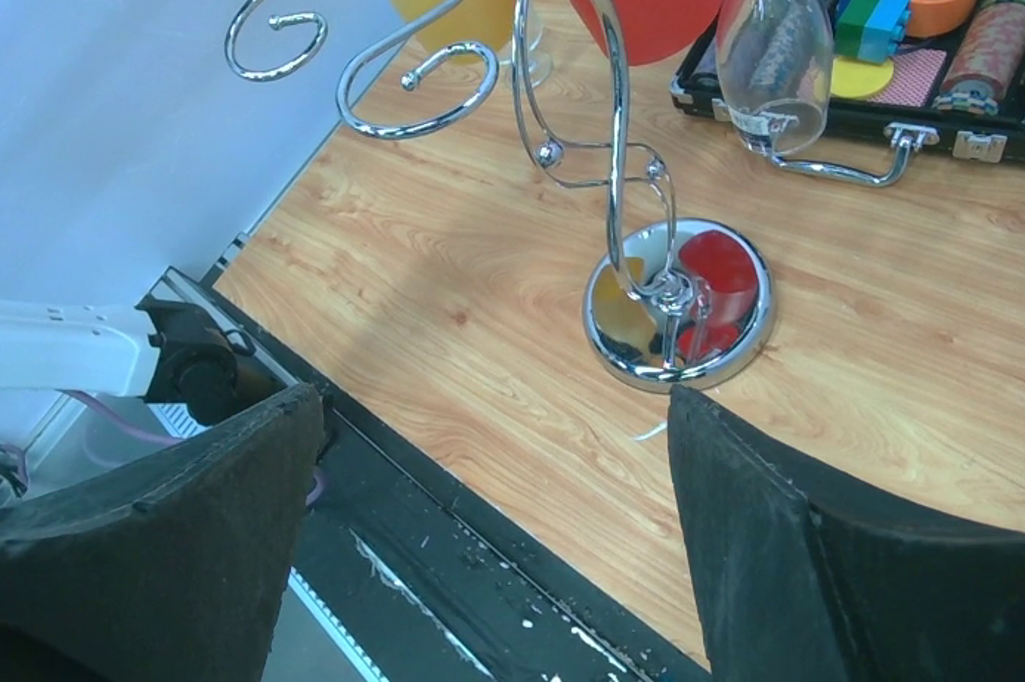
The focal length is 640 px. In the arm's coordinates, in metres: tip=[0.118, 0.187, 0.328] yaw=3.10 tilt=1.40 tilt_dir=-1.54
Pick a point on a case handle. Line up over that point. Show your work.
Case handle: pixel (912, 136)
Going straight down, the gripper lands at: (700, 575)
Gap right in the picture ≈ 0.193 m
Gap up in the picture ≈ 0.279 m
Picture right, in the arm's axes = (cos(yaw), sin(yaw)) = (cos(3.10), sin(3.10)) = (-0.999, 0.042)
Picture up, in the arm's axes = (-sin(yaw), cos(yaw)) = (-0.042, -0.999)
Move = gap right · picture right + gap up · picture up = 0.193 · (-0.999, 0.042) + 0.279 · (-0.042, -0.999) = (-0.205, -0.271) m
Target = tip + move = (0.118, 0.187) + (-0.205, -0.271) = (-0.087, -0.084) m
Length of the move = √((-0.205)² + (-0.271)²) = 0.340 m
Lined up before the move (within 0.02 m)? 0.340 ≥ 0.02, so no
